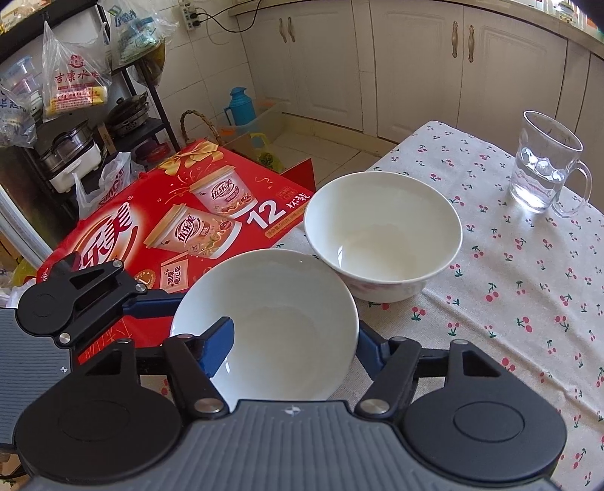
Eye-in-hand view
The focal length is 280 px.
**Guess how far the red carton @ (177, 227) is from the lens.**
Roughly 34.3 centimetres

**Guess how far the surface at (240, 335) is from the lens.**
Roughly 16.1 centimetres

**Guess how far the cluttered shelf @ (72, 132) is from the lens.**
Roughly 72.6 centimetres

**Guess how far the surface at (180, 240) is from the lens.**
Roughly 32.6 centimetres

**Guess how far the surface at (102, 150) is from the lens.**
Roughly 89.5 centimetres

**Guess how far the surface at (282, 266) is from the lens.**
Roughly 16.1 centimetres

